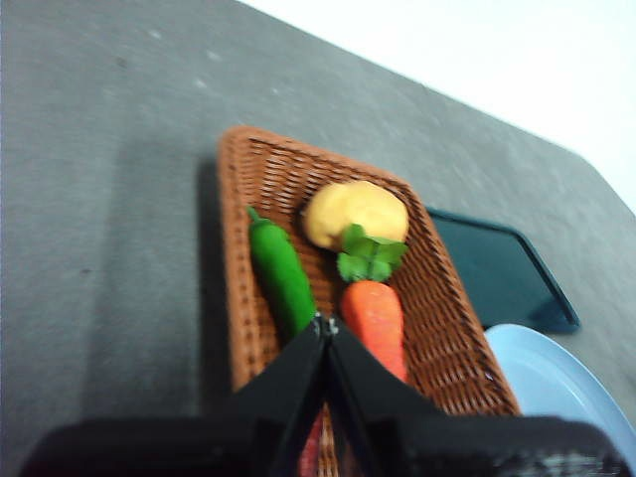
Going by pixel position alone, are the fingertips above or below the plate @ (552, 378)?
Above
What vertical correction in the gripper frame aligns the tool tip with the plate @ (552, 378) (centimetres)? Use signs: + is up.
-20.9
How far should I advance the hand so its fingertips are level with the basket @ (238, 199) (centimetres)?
16.6
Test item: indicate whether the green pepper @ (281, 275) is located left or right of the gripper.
left
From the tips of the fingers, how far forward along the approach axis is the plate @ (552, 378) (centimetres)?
25.1
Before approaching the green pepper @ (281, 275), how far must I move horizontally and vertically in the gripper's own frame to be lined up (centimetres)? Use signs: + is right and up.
(-2.9, -5.7)
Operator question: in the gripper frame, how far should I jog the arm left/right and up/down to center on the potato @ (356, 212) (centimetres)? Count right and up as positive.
(2.3, -2.9)
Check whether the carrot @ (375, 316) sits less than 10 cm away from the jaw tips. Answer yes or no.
No
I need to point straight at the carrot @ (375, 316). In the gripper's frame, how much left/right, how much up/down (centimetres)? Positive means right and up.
(3.4, -8.6)
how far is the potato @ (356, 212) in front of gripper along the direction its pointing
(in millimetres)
213
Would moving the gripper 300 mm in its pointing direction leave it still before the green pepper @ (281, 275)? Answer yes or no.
No
